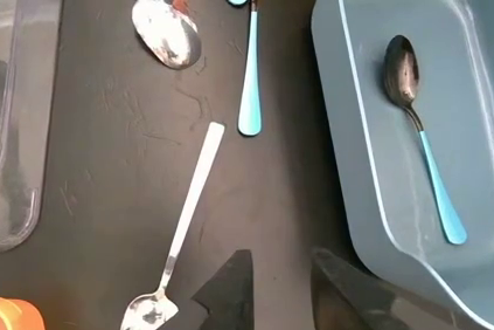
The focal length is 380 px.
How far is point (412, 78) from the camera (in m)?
0.297
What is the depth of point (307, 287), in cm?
28.1
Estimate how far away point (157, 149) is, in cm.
27.2
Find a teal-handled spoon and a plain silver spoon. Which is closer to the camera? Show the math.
Teal-handled spoon: at (399, 66), depth ≈ 29.4 cm
Plain silver spoon: at (150, 310), depth ≈ 25.7 cm
Compare the depths: 25.7 < 29.4
Closer: plain silver spoon
